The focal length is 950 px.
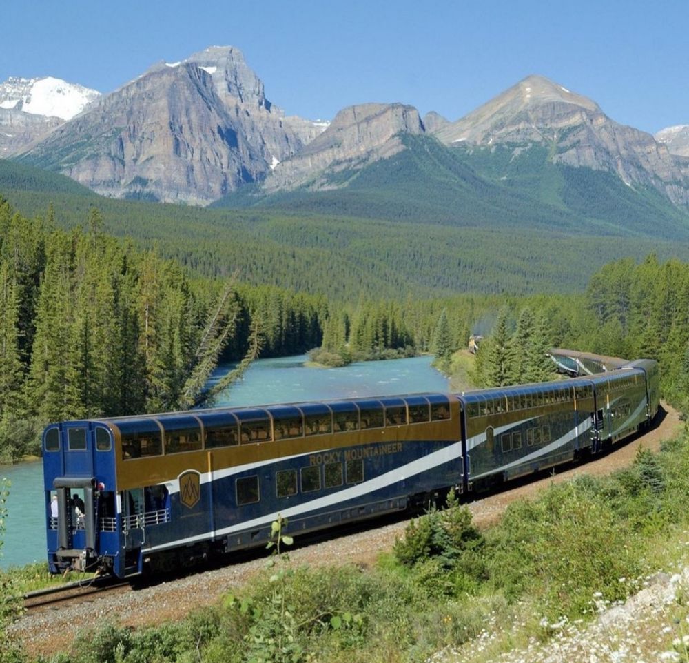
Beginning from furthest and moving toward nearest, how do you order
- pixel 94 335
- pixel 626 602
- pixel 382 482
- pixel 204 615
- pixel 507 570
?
pixel 94 335, pixel 382 482, pixel 507 570, pixel 204 615, pixel 626 602

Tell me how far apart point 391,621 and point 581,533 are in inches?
182

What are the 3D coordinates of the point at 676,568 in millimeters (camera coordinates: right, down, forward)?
(5706, 4062, 16266)

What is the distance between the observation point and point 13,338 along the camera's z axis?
7406 centimetres

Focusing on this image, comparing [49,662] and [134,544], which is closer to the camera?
[49,662]

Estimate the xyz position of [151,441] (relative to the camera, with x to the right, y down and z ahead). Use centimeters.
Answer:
(-482, 275, 2372)

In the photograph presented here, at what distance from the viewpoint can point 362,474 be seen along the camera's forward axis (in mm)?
30422

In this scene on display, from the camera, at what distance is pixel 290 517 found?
2777 cm

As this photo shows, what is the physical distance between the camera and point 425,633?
18.1m

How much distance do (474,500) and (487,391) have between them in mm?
4367

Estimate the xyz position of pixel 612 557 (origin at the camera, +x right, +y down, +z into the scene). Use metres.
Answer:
(4.88, 4.10, 17.23)

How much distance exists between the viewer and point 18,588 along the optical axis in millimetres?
17656

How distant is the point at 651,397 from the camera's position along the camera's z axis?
6588 cm

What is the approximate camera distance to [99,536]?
22.9m

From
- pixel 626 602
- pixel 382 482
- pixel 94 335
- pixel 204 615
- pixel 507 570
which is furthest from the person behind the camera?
pixel 94 335

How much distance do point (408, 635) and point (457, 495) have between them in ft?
58.7

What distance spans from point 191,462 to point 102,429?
2.74 metres

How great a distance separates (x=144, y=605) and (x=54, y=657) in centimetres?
401

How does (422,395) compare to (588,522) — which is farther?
(422,395)

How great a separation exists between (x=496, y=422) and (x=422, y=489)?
5.93 metres

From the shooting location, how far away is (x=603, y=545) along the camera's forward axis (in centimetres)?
1755

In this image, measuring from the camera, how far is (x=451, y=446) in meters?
34.8

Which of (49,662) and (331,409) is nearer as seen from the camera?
(49,662)
